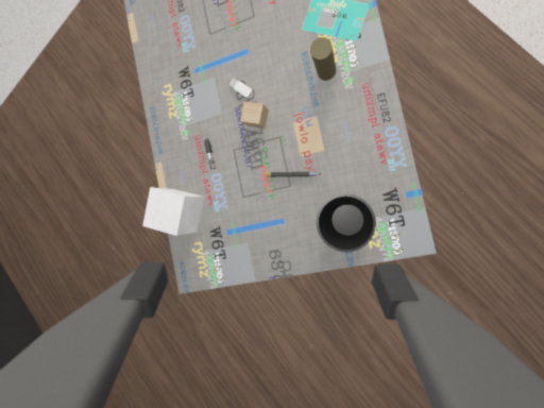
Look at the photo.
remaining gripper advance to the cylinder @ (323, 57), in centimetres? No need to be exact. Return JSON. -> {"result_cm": 35}
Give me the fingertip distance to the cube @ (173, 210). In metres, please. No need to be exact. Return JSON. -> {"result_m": 0.39}
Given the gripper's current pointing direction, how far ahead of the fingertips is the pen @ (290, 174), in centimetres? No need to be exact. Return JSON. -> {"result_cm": 35}
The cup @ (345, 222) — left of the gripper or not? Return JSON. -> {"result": false}
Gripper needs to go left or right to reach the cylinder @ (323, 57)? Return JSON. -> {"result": "right"}
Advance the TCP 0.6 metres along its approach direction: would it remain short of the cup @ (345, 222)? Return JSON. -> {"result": false}
